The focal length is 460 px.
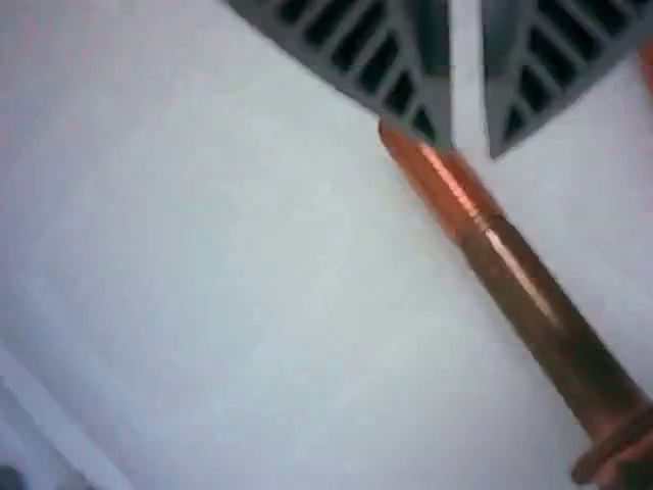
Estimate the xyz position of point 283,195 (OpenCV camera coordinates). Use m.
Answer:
(-0.016, -0.018, 0.170)

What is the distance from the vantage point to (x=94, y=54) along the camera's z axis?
0.152 m

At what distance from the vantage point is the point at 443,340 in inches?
7.68

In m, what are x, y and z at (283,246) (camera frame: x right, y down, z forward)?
(-0.016, 0.001, 0.175)

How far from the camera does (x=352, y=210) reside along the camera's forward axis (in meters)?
0.176

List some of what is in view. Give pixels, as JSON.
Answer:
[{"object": "bolt", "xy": [509, 275]}]

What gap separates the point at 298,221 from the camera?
0.173 metres

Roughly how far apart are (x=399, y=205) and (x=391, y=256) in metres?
0.020

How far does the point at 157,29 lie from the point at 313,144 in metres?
0.063

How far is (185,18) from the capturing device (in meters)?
0.152

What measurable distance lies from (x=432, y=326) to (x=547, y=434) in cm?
8.3

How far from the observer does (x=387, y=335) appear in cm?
19.1

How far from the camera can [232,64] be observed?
158mm

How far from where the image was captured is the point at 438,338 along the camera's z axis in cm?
19.4
